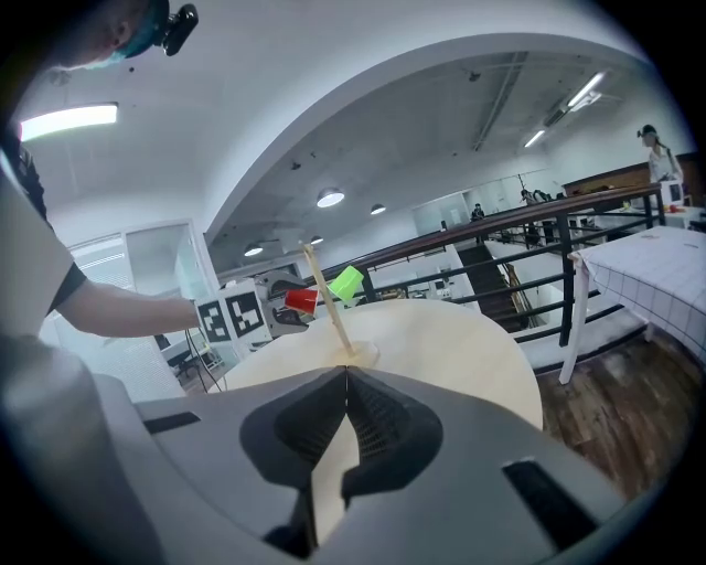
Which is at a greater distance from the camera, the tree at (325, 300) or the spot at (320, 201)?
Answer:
That would be the spot at (320, 201).
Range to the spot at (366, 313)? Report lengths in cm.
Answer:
73.8 cm or so.
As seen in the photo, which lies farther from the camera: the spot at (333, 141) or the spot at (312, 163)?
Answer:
That's the spot at (312, 163).
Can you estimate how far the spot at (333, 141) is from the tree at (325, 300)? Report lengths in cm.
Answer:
approx 331.5 cm
